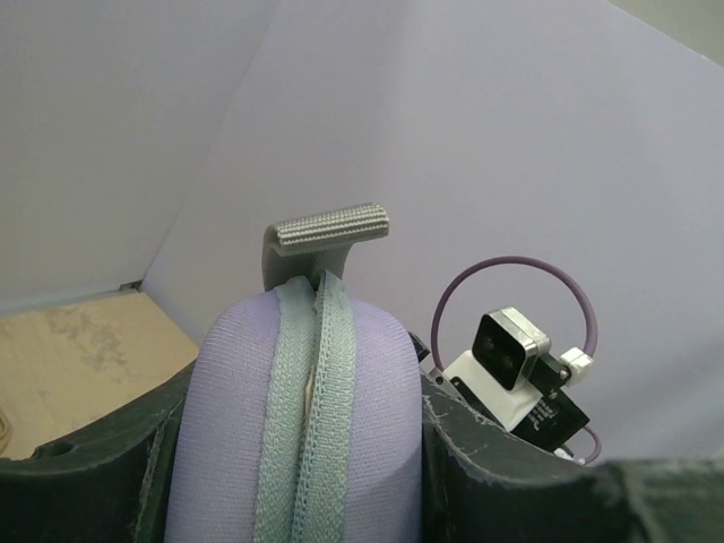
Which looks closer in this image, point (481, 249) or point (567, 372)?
point (567, 372)

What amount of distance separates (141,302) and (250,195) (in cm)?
34.7

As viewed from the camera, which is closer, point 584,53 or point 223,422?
point 223,422

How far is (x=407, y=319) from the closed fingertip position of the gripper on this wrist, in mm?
740

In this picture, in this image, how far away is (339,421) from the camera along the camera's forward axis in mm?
74

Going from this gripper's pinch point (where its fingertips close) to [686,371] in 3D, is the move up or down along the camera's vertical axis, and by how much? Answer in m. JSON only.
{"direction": "down", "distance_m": 0.125}

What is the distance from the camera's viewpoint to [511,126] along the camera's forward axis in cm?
79.2

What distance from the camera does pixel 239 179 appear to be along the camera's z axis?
0.98m

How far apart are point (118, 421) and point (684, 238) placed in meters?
0.83

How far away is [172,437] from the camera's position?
0.08 meters

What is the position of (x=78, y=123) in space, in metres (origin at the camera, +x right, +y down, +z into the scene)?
(-0.430, -0.224, 0.714)

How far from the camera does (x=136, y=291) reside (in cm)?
108.9

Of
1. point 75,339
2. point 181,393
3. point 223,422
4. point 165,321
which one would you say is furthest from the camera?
point 165,321

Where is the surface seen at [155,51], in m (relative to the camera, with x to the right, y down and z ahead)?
(-0.324, -0.344, 0.745)

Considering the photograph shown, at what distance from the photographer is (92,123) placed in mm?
734

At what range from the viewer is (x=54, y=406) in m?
0.72

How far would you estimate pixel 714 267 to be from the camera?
718 millimetres

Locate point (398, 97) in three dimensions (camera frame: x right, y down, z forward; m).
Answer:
(0.063, -0.301, 0.850)

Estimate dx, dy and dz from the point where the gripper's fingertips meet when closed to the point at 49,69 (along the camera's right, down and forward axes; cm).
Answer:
(-40.5, -29.7, 48.2)

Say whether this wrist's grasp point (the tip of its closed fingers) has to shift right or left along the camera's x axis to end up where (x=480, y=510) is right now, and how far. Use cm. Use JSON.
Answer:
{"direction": "right", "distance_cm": 2.8}

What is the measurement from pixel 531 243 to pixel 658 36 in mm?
341

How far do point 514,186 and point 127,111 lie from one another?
0.64 m

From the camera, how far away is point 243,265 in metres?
1.00

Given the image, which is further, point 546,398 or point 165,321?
point 165,321

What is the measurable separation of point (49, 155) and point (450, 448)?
2.704ft

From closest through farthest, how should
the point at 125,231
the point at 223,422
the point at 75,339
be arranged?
the point at 223,422
the point at 75,339
the point at 125,231

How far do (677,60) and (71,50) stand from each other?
0.85 m
